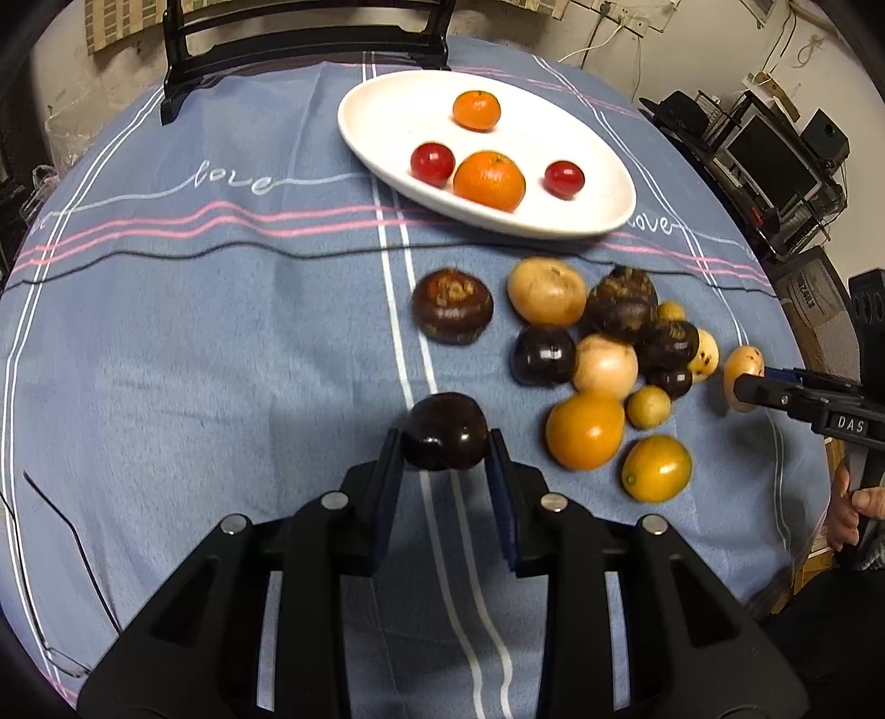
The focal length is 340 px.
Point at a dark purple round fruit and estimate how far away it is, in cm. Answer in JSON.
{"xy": [443, 430], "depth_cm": 11.1}
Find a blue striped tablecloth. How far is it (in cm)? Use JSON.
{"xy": [220, 331], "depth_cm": 14.5}
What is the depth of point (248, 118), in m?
0.225
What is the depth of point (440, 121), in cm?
26.2
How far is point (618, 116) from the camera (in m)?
0.383
